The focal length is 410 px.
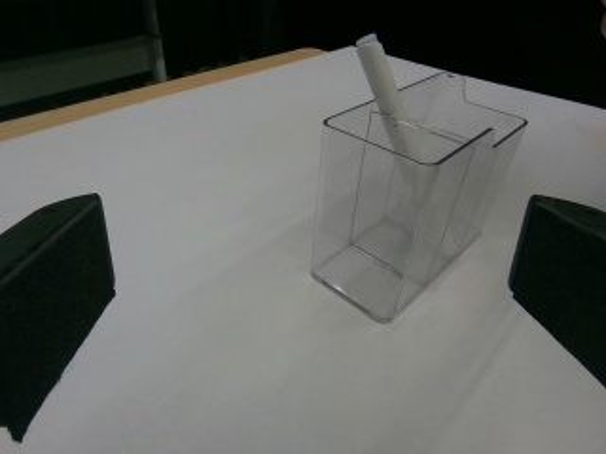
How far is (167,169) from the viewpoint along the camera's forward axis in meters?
0.36

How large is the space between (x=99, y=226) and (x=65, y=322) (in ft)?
0.06

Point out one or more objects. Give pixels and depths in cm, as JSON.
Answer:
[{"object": "holder", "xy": [409, 216], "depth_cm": 19.5}, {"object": "pen", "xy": [385, 89], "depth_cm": 22.2}]

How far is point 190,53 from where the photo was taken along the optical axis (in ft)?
6.22

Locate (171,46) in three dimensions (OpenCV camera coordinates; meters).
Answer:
(-0.598, -0.820, 1.828)

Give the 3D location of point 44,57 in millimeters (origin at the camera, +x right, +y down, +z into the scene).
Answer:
(-975, -640, 1488)

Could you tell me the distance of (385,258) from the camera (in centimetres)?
21.6

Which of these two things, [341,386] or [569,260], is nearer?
[569,260]

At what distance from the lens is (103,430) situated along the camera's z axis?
0.18m

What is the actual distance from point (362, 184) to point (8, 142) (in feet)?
1.22

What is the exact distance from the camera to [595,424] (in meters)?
0.20

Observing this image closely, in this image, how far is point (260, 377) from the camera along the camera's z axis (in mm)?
205

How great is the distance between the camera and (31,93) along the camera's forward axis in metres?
1.52

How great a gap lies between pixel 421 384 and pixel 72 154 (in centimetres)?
35.6

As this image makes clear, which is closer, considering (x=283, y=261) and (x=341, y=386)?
(x=341, y=386)

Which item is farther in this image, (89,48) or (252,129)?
(89,48)

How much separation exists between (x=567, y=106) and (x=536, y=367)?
442mm

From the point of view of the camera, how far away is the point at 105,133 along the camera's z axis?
1.352 feet
